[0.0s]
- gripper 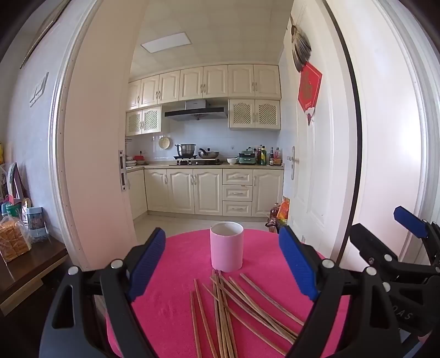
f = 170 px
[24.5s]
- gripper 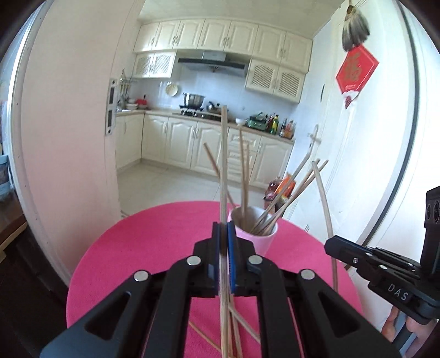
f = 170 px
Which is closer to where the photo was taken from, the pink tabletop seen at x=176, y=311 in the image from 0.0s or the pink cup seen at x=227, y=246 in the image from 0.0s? the pink tabletop
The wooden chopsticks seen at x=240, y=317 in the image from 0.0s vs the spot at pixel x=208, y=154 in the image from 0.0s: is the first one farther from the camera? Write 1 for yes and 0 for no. 0
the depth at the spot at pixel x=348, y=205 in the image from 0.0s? Its depth is about 1.5 ft.
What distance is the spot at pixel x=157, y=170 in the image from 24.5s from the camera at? About 7.3 ft.
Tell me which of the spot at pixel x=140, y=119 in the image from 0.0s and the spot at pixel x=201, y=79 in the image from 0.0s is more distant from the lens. The spot at pixel x=140, y=119 in the image from 0.0s sits farther back.
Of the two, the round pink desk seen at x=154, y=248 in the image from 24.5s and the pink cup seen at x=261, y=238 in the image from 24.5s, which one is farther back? The round pink desk, by depth.
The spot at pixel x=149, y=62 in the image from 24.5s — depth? Roughly 6.4 ft.
